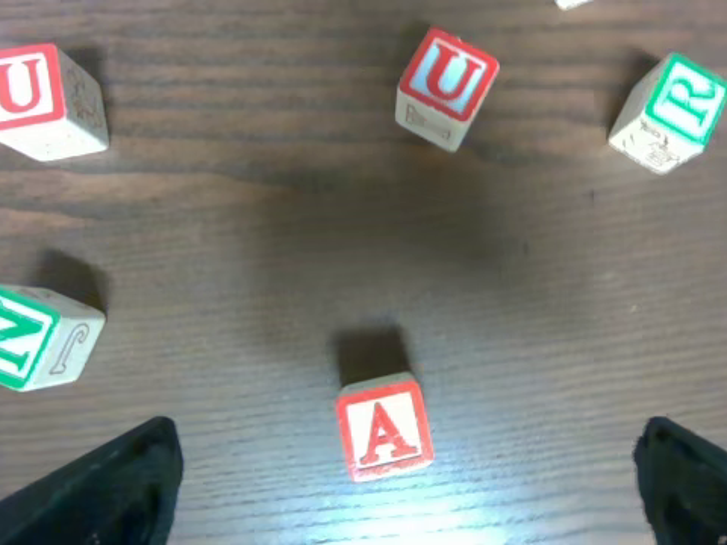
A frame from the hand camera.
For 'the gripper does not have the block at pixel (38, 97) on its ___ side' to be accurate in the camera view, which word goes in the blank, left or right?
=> right
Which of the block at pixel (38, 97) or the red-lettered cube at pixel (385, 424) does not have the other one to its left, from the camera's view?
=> the block
